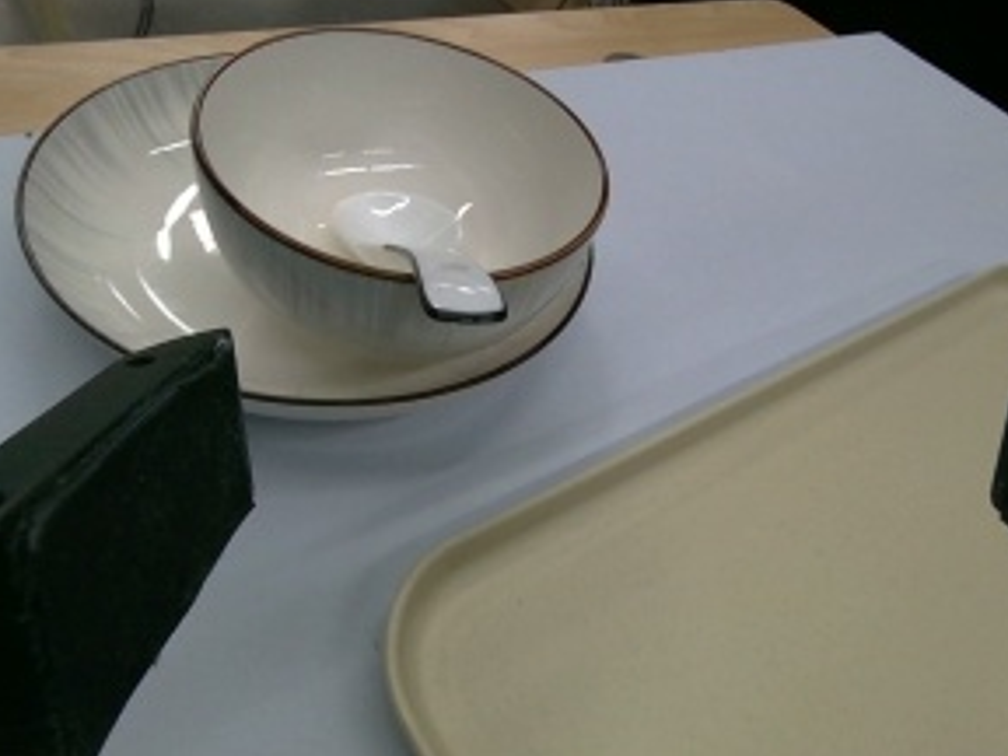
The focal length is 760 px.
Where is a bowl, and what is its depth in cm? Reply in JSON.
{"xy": [344, 113], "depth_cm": 24.6}
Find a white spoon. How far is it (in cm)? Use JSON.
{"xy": [386, 222], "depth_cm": 24.9}
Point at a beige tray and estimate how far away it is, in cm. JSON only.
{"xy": [771, 596], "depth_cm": 22.4}
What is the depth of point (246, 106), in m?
0.22
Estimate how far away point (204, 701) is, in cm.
17.1
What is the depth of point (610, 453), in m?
0.25
